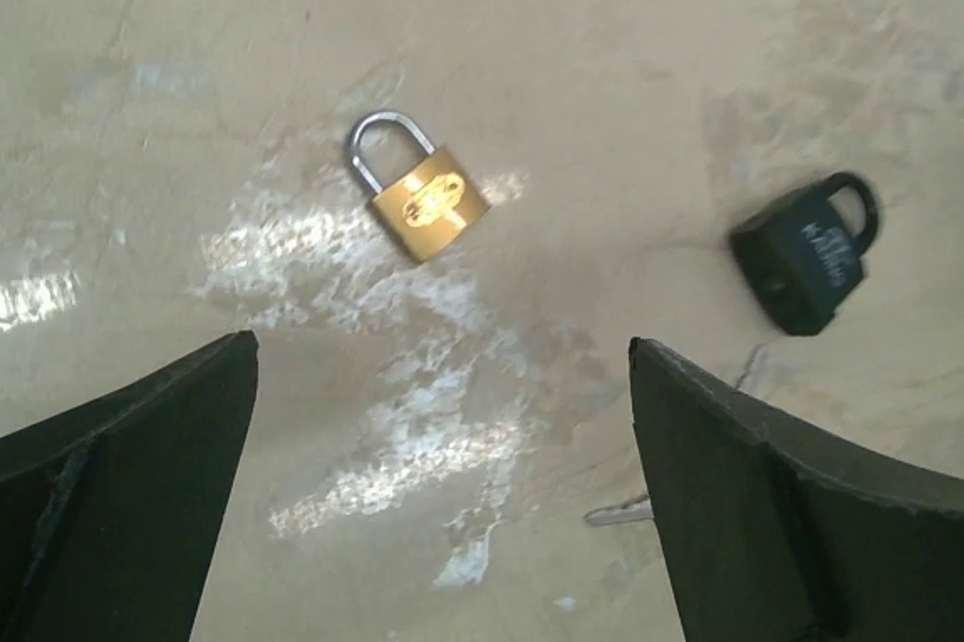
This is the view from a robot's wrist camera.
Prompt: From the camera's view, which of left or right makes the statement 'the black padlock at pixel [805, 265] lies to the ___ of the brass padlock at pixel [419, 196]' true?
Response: right

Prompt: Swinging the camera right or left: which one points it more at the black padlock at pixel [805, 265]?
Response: right

